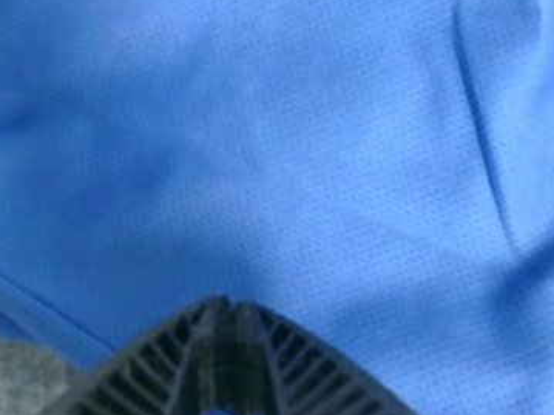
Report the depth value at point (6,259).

0.152 metres

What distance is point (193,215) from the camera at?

0.151 metres

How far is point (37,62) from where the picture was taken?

0.155 metres

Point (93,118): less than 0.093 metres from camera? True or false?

false

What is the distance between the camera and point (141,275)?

0.150 metres

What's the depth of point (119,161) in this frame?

0.154 metres

